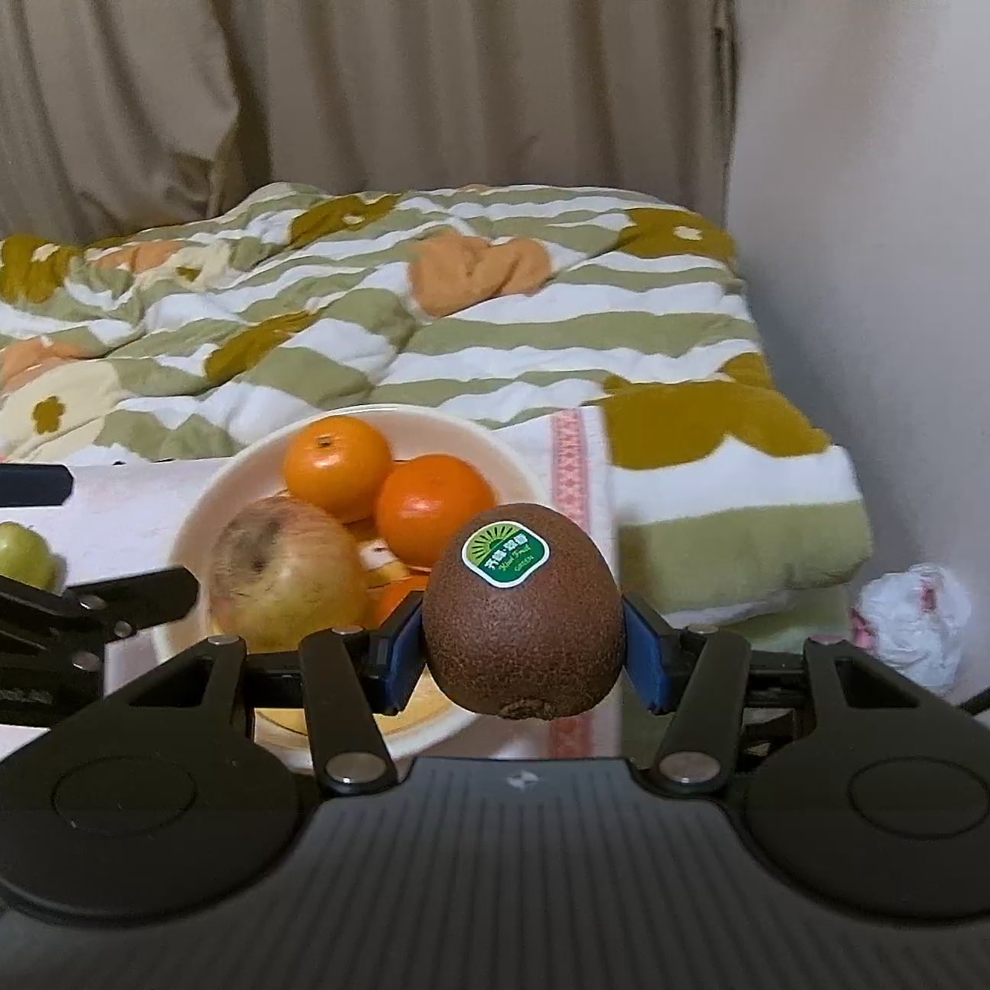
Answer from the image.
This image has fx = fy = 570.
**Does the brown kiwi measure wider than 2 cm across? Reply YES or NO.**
YES.

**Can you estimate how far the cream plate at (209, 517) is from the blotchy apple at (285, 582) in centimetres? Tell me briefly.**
10.8 cm or so.

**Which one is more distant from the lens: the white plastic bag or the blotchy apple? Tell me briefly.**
The white plastic bag is more distant.

